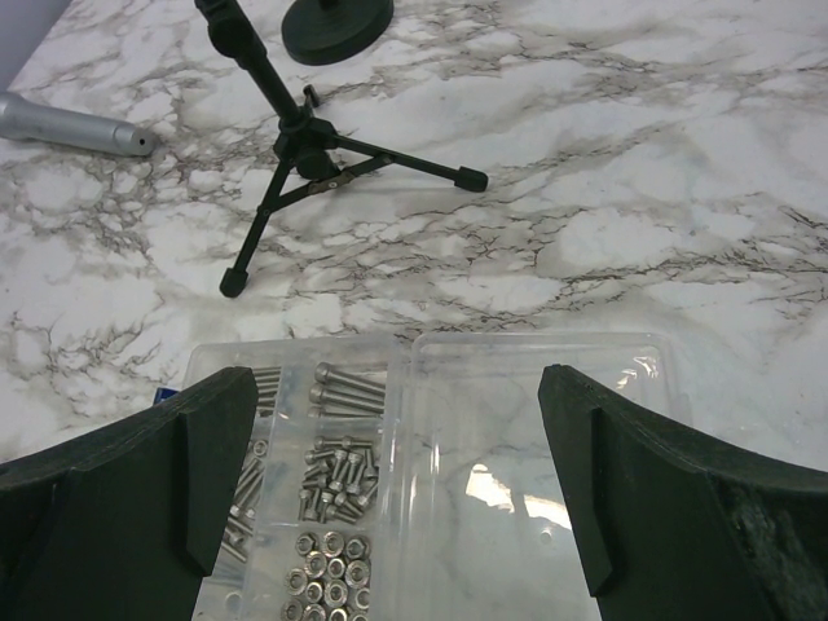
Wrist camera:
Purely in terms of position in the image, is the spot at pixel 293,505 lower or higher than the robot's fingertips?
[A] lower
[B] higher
[A]
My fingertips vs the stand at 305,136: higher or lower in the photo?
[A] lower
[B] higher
[A]
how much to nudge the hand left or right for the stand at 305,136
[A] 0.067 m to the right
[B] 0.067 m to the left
[B]
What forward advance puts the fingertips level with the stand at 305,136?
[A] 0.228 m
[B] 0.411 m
[A]
